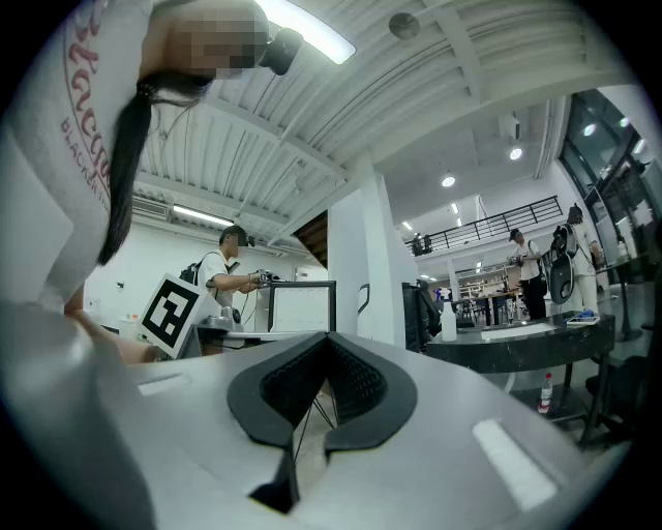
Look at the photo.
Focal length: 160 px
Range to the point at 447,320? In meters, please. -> Roughly 0.68 metres
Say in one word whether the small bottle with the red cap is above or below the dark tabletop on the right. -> Below
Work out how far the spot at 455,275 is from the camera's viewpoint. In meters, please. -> Roughly 5.12 metres
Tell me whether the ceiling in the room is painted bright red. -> No, the ceiling is whitish.
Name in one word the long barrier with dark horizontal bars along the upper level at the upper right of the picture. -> Railing
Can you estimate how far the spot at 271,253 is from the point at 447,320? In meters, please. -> Roughly 4.29 metres
